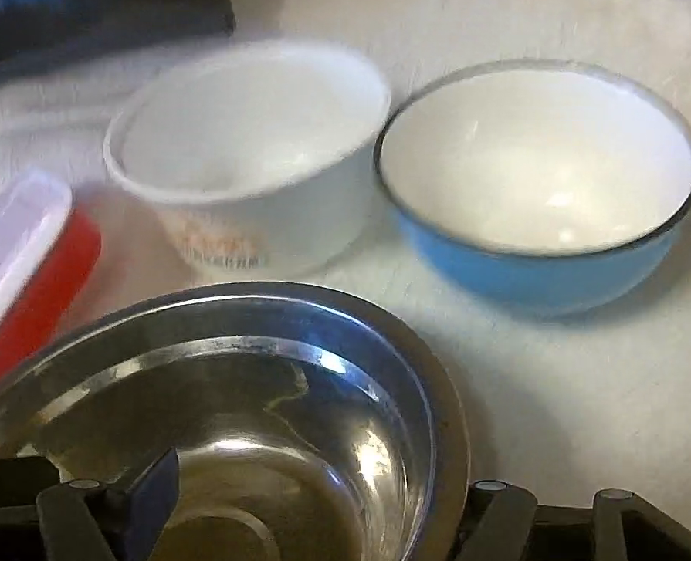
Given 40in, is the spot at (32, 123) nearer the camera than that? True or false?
True
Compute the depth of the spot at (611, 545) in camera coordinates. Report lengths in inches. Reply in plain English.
In camera coordinates, the spot at (611, 545) has a depth of 2.8in.
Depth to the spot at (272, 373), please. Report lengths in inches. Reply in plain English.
The camera sees the spot at (272, 373) at a depth of 6.7in.
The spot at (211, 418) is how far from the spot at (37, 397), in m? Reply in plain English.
The distance separating the spot at (37, 397) and the spot at (211, 418) is roughly 0.063m.
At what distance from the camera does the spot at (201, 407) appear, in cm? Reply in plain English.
The spot at (201, 407) appears at a camera distance of 17.4cm.
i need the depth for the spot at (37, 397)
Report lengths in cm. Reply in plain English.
Seen from the camera, the spot at (37, 397) lies at a depth of 17.5cm.
